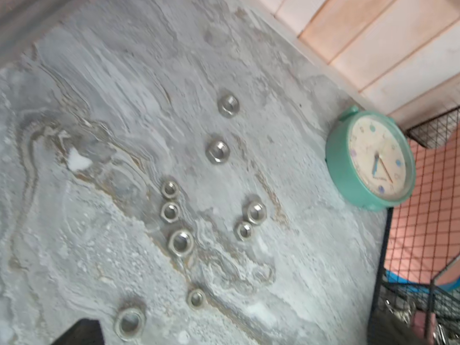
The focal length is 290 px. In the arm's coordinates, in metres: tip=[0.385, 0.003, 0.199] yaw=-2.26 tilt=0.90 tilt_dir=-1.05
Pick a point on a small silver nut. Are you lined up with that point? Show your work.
Small silver nut: pixel (129, 325)
Spot straight below the gripper: (152, 295)
Error right in the image ≈ -0.018 m
Error up in the image ≈ -0.021 m
Image right, in the arm's axes = (cos(yaw), sin(yaw)) = (cos(-2.26), sin(-2.26)) = (-0.636, -0.772)
Image up, in the arm's axes = (-sin(yaw), cos(yaw)) = (0.772, -0.636)
Move = error right × image right + error up × image up = -0.018 × (-0.636, -0.772) + (-0.021) × (0.772, -0.636) = (-0.005, 0.027) m
New position = tip + move = (0.385, 0.003) + (-0.005, 0.027) = (0.380, 0.030) m
Length of the move = √((-0.005)² + 0.027²) = 0.027 m
Lined up (within 0.02 m)? 0.027 ≥ 0.02, so no
